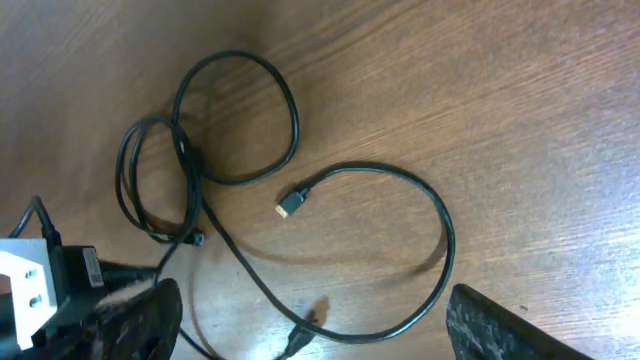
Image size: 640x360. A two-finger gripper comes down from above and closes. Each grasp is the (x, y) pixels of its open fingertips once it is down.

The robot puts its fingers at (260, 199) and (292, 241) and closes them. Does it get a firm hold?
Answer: No

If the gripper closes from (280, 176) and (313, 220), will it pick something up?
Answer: Yes

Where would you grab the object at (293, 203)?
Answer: [[280, 184], [306, 217]]

